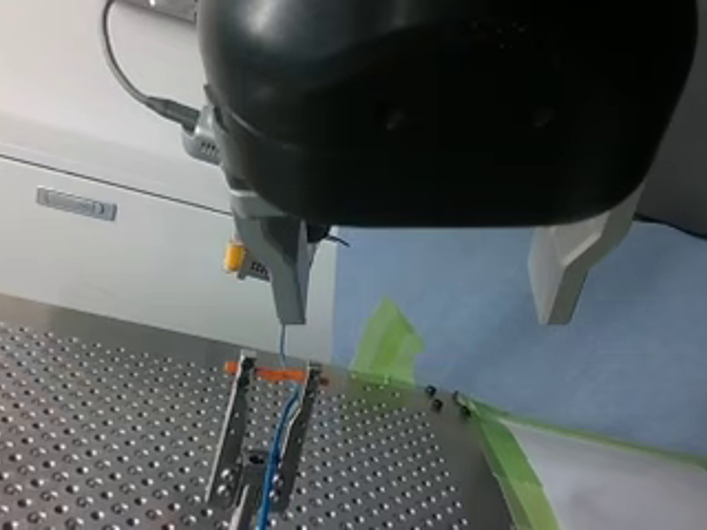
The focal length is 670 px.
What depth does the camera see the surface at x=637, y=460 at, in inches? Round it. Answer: 27
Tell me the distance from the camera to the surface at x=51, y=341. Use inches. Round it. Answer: 23
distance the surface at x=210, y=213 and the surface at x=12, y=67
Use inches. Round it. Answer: 19
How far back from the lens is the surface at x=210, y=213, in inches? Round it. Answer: 43
